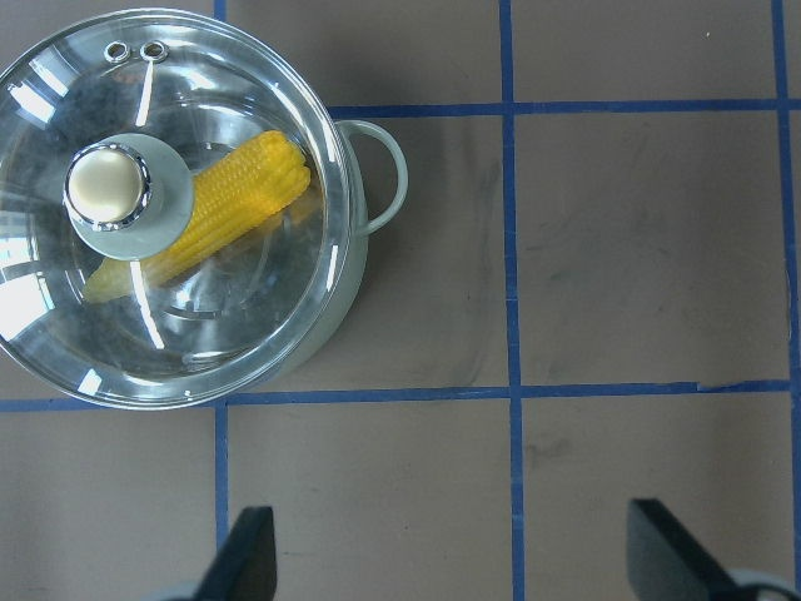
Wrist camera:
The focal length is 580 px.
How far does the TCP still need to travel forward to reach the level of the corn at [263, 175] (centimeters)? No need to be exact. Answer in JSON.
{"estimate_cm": 24}
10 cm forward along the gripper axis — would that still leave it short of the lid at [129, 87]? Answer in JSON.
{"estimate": true}
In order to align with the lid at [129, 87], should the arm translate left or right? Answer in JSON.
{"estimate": "left"}
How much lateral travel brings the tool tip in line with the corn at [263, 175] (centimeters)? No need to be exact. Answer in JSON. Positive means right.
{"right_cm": -11}
